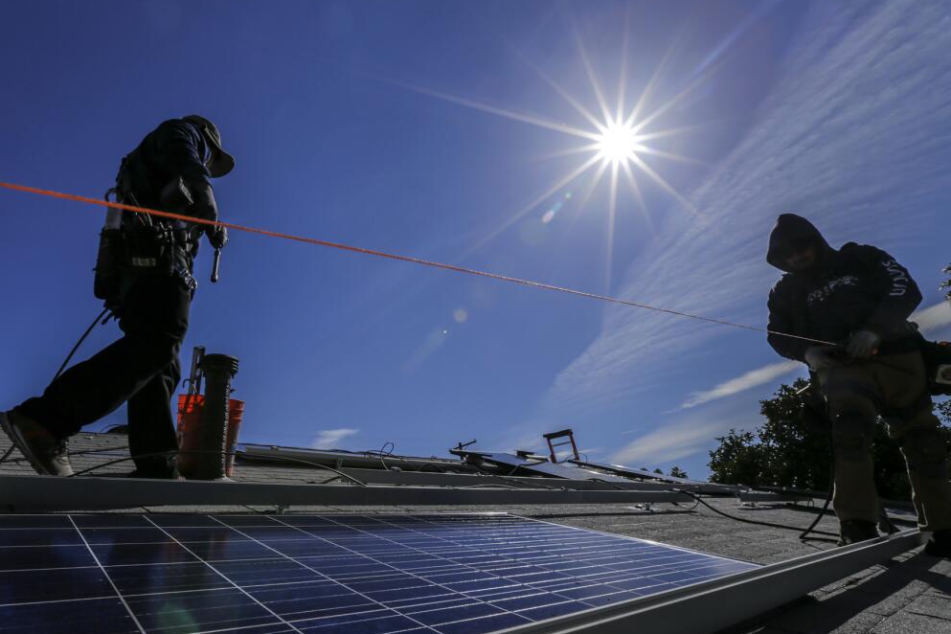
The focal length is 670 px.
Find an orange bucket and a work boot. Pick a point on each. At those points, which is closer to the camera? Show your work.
Orange bucket: pixel (196, 432), depth ≈ 365.6 cm
Work boot: pixel (36, 444), depth ≈ 233.1 cm
Depths: 233.1 < 365.6
Closer: work boot
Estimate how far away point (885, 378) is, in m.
3.40
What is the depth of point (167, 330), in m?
2.61
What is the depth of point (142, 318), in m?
2.59
